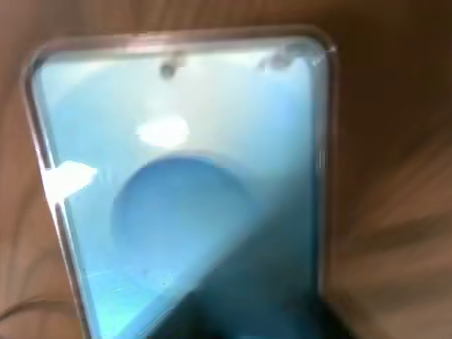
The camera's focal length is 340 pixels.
fingertip-to-phone near (181,258) distance = 26 mm
